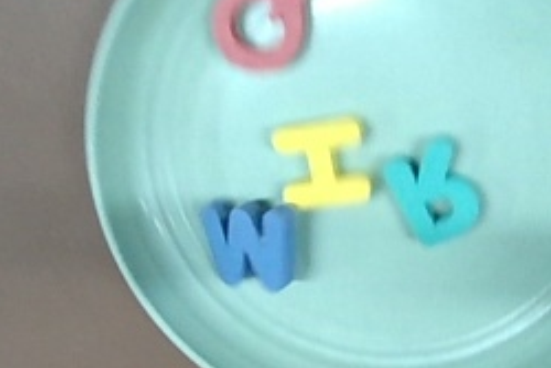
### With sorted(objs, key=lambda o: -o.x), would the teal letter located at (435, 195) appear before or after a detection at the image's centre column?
before

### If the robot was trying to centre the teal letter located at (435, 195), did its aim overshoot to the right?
no

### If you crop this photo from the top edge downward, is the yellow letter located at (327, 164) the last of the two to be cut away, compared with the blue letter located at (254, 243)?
no

